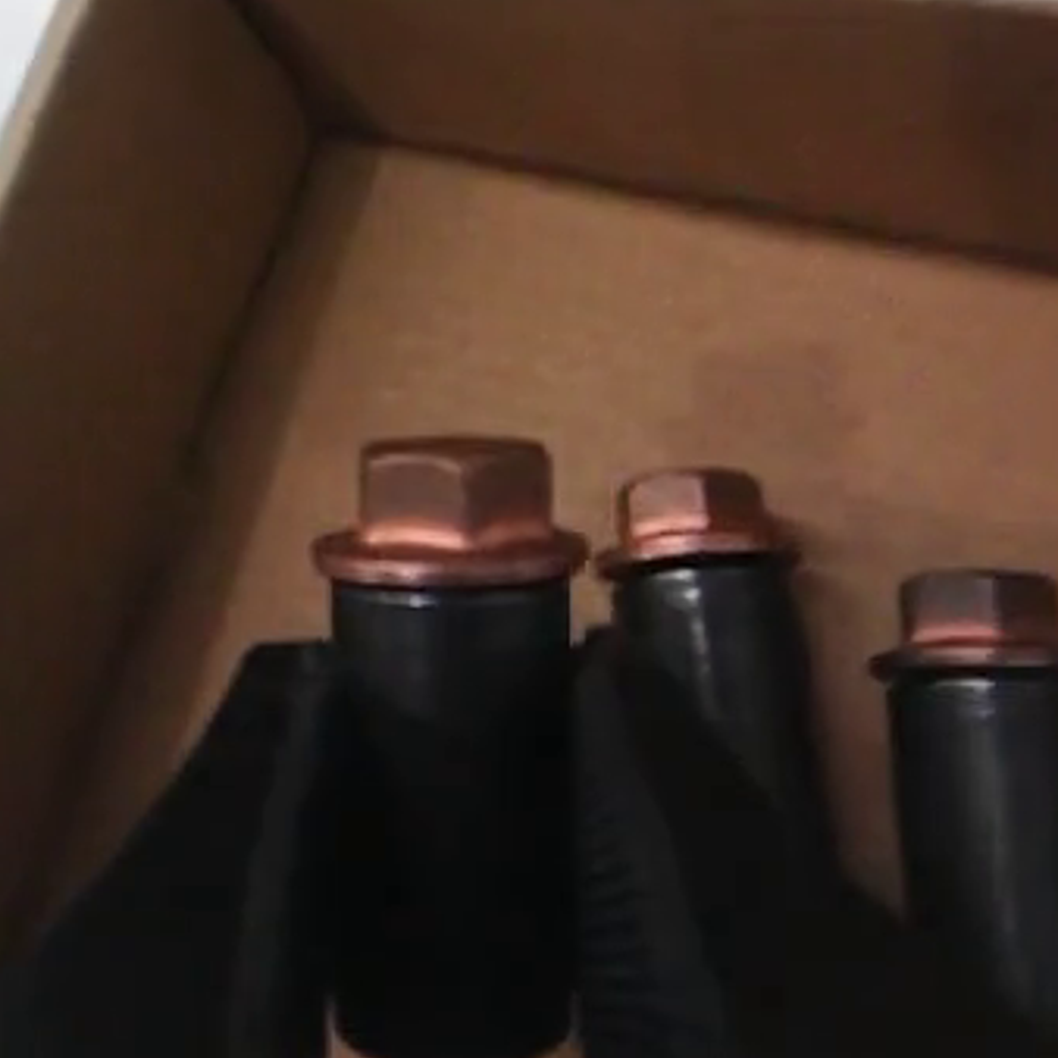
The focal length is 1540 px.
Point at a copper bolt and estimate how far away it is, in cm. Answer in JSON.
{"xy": [452, 505], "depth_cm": 10.6}
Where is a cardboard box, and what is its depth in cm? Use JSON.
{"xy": [1022, 283], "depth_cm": 17.9}
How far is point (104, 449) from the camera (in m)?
0.175
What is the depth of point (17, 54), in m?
0.227
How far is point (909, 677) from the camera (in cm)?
15.7
